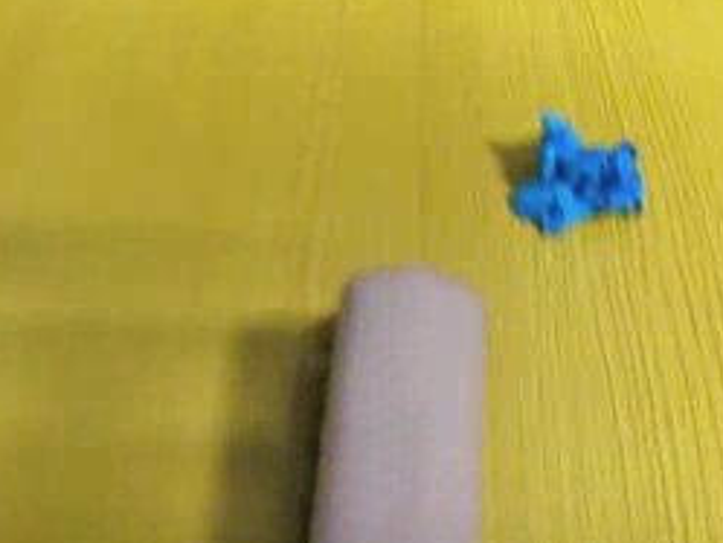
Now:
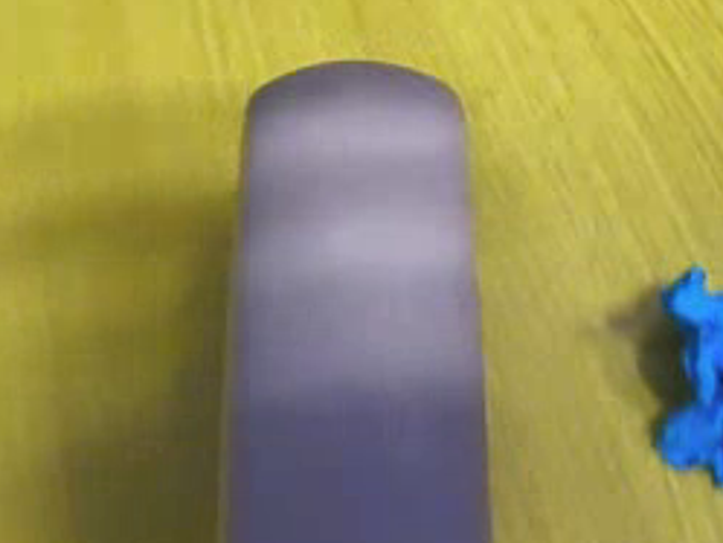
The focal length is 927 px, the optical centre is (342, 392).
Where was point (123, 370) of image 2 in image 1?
[214, 93]
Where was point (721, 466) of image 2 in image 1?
[545, 221]
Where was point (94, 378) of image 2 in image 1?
[195, 93]
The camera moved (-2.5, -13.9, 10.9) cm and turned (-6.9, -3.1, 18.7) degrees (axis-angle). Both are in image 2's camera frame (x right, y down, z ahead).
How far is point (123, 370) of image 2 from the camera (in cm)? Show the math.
Same point in image 1: (214, 93)
Lens distortion: too large to triangulate
Estimated depth ≈ 20.5 cm
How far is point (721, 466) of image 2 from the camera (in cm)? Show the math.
Same point in image 1: (545, 221)
Lens distortion: too large to triangulate
Estimated depth ≈ 18.6 cm
